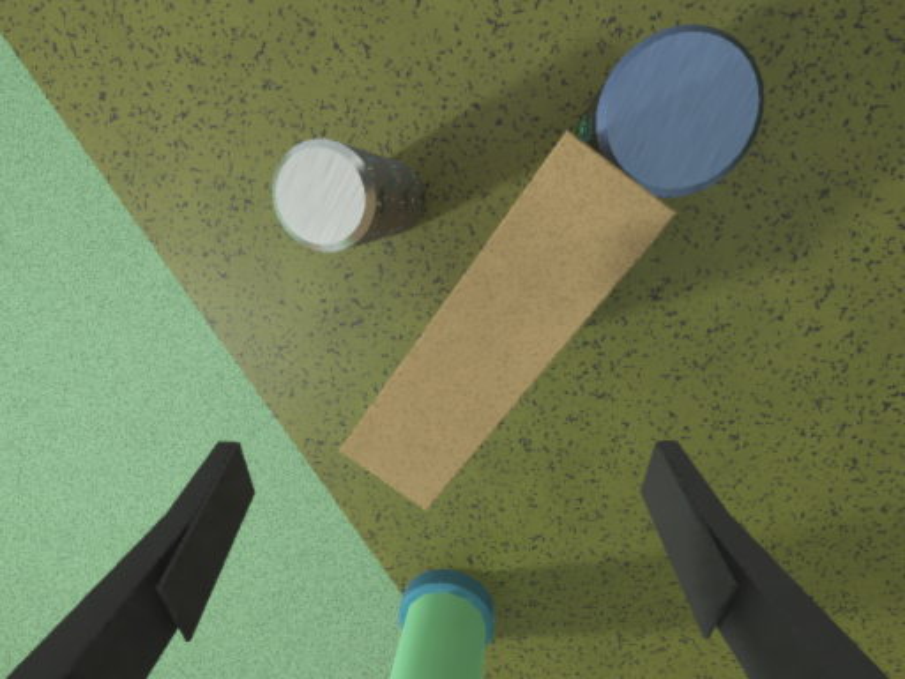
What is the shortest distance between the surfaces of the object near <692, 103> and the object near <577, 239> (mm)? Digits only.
9
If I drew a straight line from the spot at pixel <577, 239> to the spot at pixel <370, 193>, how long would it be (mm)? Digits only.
112
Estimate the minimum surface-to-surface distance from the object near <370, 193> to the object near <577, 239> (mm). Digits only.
52
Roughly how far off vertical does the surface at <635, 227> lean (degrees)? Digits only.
90
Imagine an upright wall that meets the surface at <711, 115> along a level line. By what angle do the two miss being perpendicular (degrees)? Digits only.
0
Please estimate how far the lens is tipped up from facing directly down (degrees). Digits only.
18
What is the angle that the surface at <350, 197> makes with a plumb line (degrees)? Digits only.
90
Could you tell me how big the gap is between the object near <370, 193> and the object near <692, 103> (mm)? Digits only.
107
